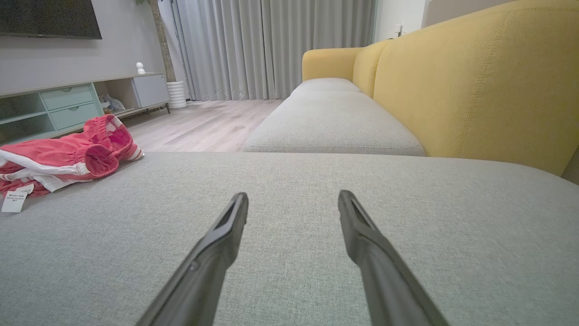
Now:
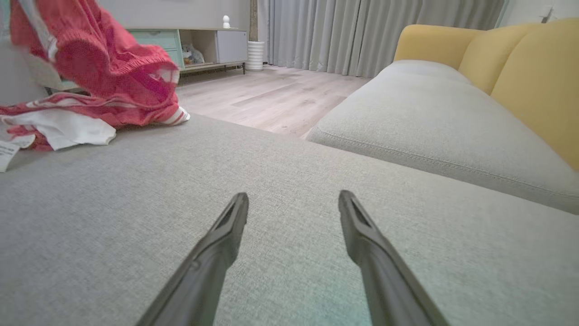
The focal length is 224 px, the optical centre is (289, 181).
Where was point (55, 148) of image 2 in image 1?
[52, 190]
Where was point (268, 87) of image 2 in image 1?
[197, 121]
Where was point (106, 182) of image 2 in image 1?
[111, 197]
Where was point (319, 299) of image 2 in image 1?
[252, 205]
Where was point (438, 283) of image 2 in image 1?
[304, 189]
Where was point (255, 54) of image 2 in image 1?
[176, 93]
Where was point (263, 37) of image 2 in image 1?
[181, 77]
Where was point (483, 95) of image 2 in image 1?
[363, 98]
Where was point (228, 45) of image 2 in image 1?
[147, 89]
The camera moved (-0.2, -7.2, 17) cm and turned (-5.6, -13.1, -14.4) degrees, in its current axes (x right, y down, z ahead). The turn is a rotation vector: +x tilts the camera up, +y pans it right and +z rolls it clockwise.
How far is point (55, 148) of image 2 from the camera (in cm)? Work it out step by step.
Match in image 1: (52, 190)
Lens distortion: too large to triangulate
Depth ≈ 27.1 cm
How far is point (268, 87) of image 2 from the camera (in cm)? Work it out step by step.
Match in image 1: (197, 121)
Lens distortion: small
Without the rotation = (197, 121) rotated by (5.6, 13.1, 14.4) degrees = (270, 87)
Disparity in x = 270 - 268 = 2 px, too small to triangulate
Depth ≈ 236.3 cm
